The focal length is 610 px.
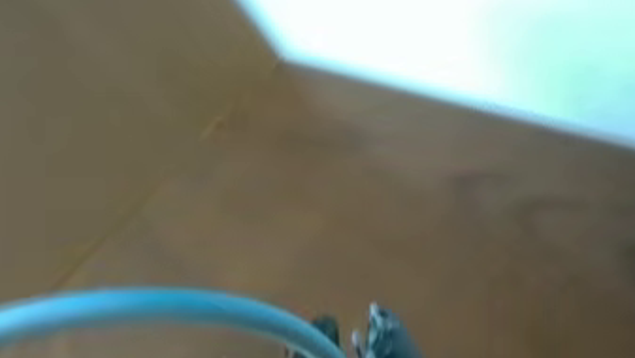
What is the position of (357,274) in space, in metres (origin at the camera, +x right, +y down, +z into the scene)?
(0.042, 0.099, 0.648)

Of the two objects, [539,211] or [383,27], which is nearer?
[539,211]

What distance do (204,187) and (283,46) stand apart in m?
0.28

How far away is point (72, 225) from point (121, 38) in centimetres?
30.1

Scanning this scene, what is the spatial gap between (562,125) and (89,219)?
2.379ft

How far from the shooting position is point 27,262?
0.95 metres

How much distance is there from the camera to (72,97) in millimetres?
914

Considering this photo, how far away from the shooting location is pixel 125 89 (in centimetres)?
95.2

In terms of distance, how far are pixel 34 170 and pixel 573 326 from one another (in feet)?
2.53

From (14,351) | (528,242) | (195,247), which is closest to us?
(528,242)

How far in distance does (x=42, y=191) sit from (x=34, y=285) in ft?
0.51

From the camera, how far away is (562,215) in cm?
55.3

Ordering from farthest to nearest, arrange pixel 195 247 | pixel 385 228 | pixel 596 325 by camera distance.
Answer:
pixel 195 247 → pixel 385 228 → pixel 596 325

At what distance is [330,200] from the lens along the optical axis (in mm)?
750

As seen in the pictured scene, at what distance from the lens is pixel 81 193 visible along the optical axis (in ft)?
3.17

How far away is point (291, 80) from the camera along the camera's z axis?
3.318 ft

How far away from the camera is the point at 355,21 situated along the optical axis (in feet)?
2.52

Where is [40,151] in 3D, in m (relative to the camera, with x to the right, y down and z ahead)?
(-0.408, -0.041, 0.916)

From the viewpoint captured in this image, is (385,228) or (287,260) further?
(287,260)

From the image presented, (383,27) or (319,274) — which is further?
(383,27)

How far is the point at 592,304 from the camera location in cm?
48.4

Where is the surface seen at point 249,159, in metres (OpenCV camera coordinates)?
(-0.100, -0.030, 0.917)
